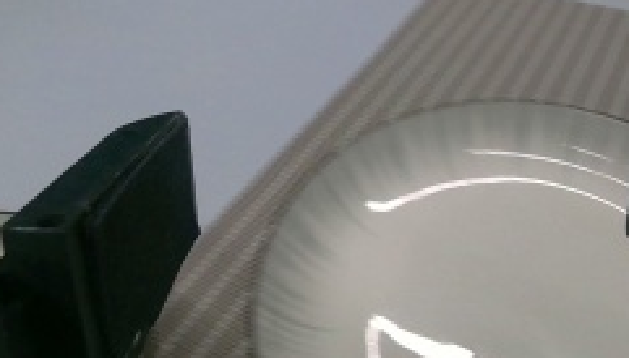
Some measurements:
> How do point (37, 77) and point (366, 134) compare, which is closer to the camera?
Of point (366, 134) and point (37, 77), the one nearer the lens is point (366, 134).
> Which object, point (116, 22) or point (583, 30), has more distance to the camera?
Of point (116, 22) and point (583, 30), the more remote from the camera is point (116, 22).
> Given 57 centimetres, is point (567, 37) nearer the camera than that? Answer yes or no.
Yes.
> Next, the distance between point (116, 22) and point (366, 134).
The distance of point (116, 22) from point (366, 134) is about 23.7 centimetres.
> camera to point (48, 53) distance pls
The distance between the camera and point (48, 53) comes out to 38.0 centimetres.
